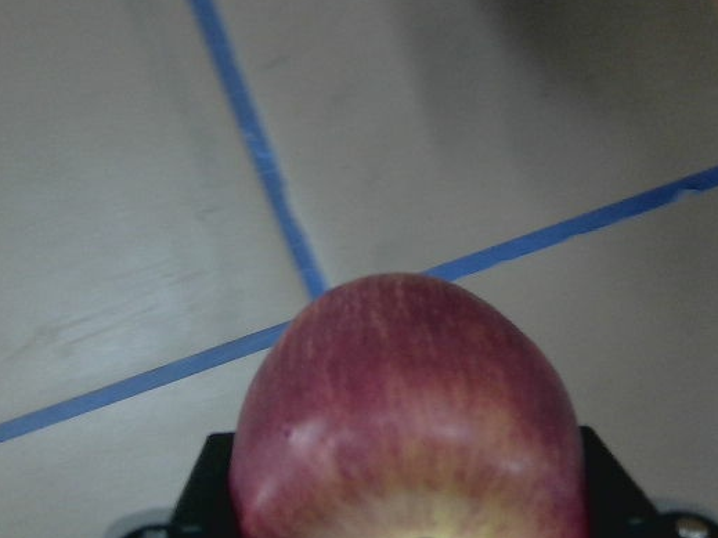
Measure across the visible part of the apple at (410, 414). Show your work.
Real size ≈ 6.6 cm
Opposite edges: (240, 414), (573, 414)
Size in the image = 573 - 240 = 333 px
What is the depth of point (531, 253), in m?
0.308
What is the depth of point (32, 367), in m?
0.310
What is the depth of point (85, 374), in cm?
31.3
